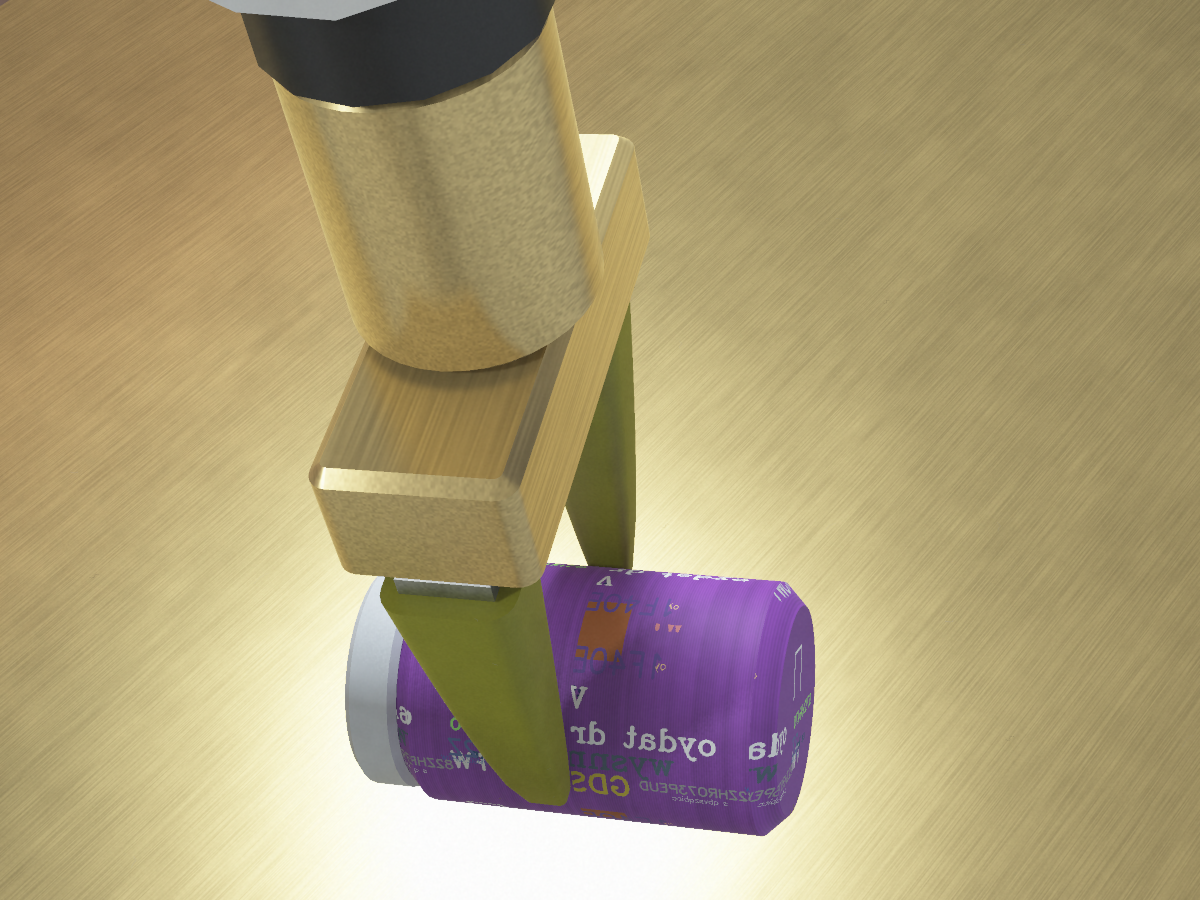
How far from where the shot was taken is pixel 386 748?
22.19 inches

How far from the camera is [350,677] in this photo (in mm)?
561

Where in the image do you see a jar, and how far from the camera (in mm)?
(636,701), 537 mm

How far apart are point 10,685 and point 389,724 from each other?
24.0cm

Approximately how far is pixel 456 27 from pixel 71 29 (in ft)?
2.143

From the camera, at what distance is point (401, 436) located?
439 mm

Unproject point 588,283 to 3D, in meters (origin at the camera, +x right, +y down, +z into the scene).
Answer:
(-0.003, -0.036, 0.450)

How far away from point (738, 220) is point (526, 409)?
1.562ft

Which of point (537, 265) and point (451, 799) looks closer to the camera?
point (537, 265)

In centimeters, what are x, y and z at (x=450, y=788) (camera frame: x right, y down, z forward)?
(-4.1, 9.3, 56.5)

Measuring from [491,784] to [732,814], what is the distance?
0.218 ft

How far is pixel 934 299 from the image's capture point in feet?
2.851

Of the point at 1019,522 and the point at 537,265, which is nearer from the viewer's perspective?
the point at 537,265

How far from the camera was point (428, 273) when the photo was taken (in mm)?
425

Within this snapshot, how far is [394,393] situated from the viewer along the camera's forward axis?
17.65 inches

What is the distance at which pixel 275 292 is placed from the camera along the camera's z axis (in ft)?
2.858

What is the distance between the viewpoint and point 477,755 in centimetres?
55.2

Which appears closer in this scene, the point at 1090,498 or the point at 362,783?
the point at 362,783
